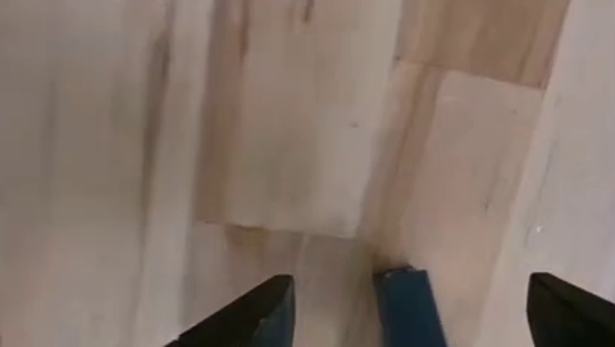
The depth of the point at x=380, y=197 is 13.5 cm.
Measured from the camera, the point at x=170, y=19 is 12.2 cm away.
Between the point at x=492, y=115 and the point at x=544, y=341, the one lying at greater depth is the point at x=492, y=115.
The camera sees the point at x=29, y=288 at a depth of 13.6 cm.
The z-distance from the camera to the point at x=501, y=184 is 13.6 cm.
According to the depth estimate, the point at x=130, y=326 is 14.0 cm from the camera.
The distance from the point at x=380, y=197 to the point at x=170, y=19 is 6.8 cm.
